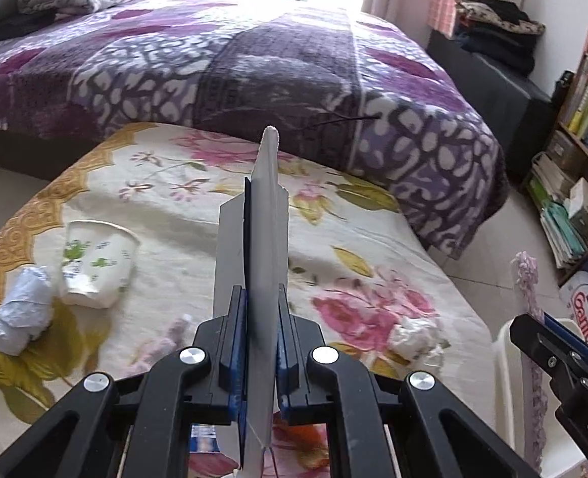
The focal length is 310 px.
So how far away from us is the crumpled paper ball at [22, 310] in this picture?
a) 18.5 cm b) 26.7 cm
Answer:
a)
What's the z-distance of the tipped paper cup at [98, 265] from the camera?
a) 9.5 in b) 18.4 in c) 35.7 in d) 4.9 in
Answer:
a)
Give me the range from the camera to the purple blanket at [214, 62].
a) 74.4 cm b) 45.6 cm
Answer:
b)
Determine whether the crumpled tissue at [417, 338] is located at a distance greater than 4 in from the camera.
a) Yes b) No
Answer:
a)
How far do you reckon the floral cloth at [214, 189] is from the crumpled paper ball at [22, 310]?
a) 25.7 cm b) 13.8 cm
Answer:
a)
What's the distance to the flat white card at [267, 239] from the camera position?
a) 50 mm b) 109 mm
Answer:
b)
